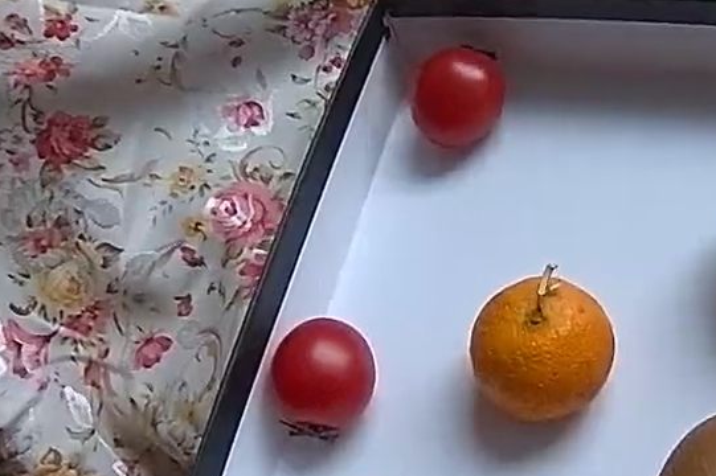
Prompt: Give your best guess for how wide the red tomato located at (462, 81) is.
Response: about 32 millimetres

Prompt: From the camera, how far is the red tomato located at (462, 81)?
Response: about 340 millimetres

